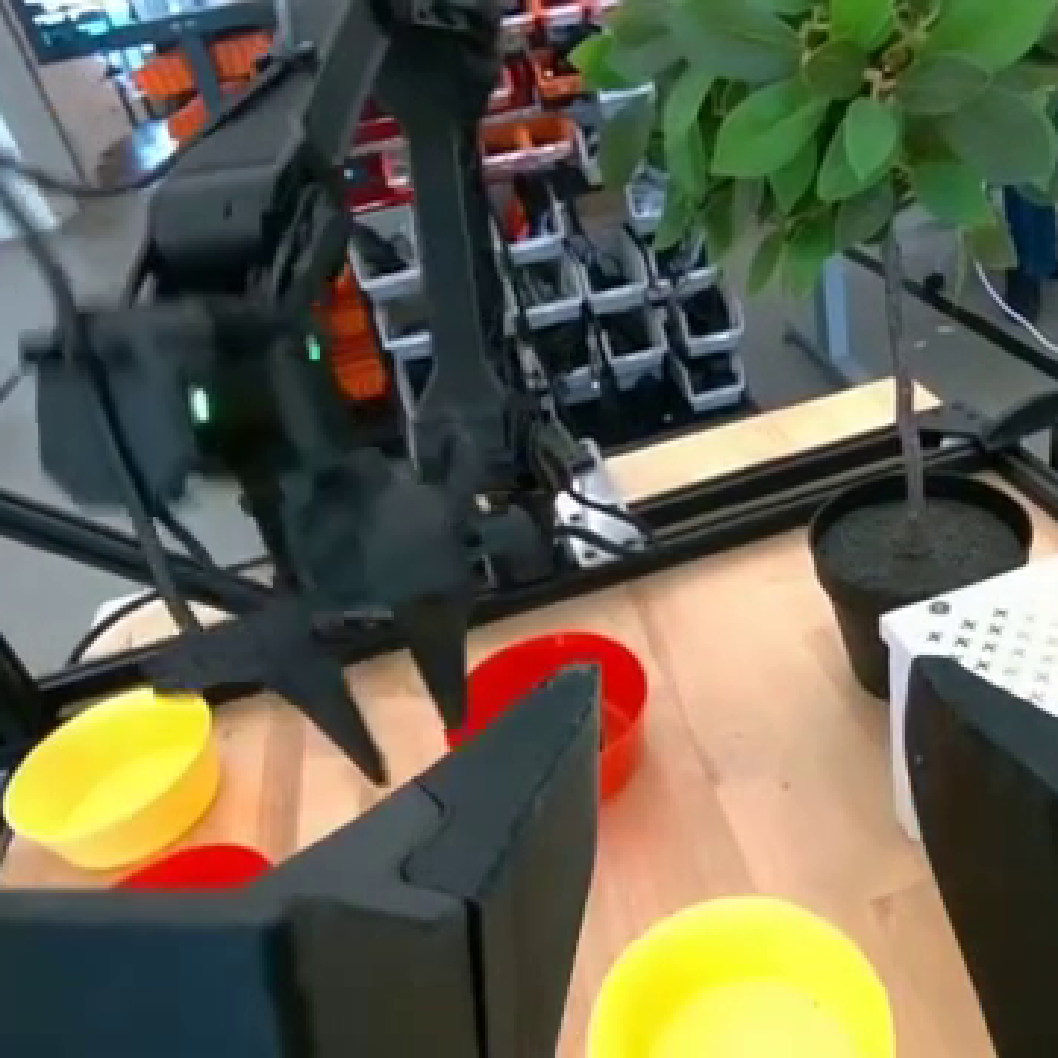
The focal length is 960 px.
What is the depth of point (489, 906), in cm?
6.0
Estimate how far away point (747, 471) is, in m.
0.762
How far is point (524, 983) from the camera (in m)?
0.070
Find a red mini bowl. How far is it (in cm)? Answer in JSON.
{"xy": [216, 865], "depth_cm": 48.5}
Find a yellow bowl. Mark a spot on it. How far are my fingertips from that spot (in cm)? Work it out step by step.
Where the fingertips would meet: pixel (748, 699), depth ≈ 10.9 cm
Yellow bowl: pixel (745, 980), depth ≈ 42.0 cm
Ahead = object depth - fingertip depth = 42.0 - 10.9 = 31.1 cm
Right of the fingertips ≈ 2.9 cm
Down from the fingertips ≈ 17.7 cm
Straight-line distance = sqrt(ahead^2 + right^2 + down^2) = sqrt(31.1^2 + 2.9^2 + 17.7^2) = 35.9 cm
